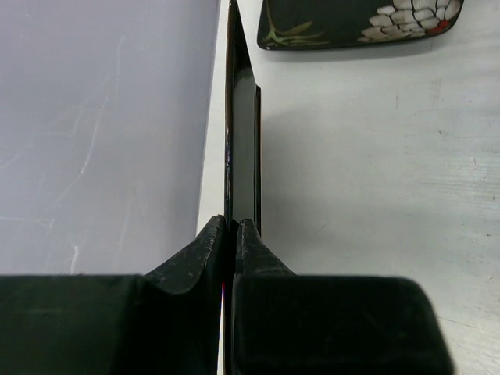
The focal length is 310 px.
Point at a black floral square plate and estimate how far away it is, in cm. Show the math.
Location: (292, 23)
Edges: (259, 24), (453, 24)
Size in pixels = 453 - 259 = 194 px
True size ≈ 18.7 cm
Distance from the camera = focal length × true size / size in pixels = 310 × 18.7 / 194 = 29.9 cm
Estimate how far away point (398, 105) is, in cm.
27.9
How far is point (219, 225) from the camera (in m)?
0.129
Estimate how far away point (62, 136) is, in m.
0.297
